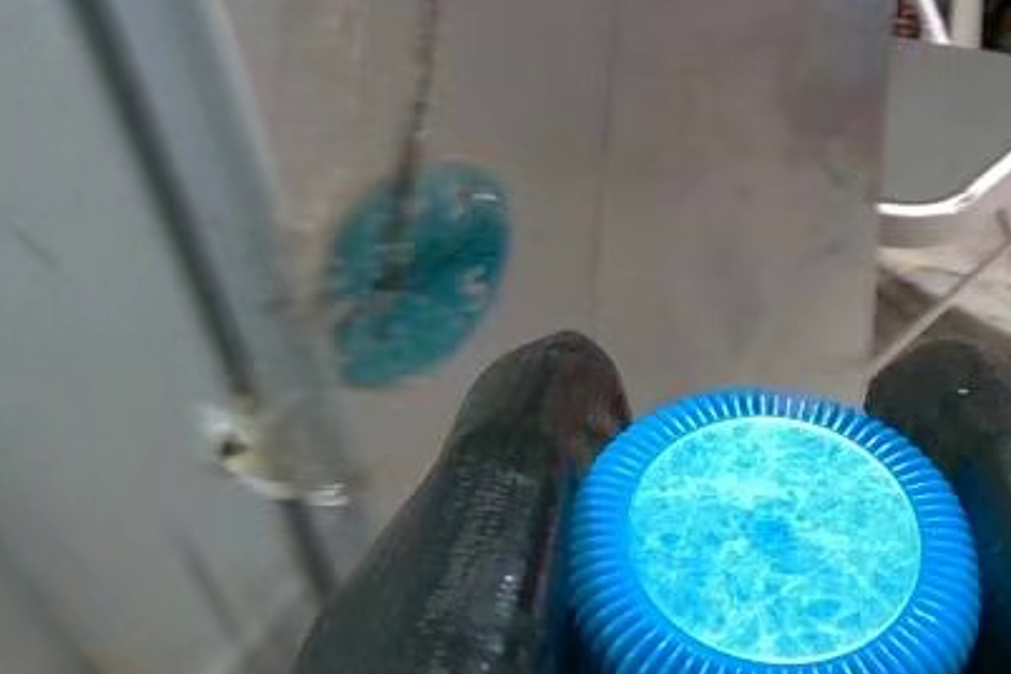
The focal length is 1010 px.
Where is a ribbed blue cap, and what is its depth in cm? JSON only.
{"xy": [775, 587], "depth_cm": 6.5}
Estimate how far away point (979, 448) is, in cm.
7.6
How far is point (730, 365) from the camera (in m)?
0.549
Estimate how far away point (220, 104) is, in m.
0.244
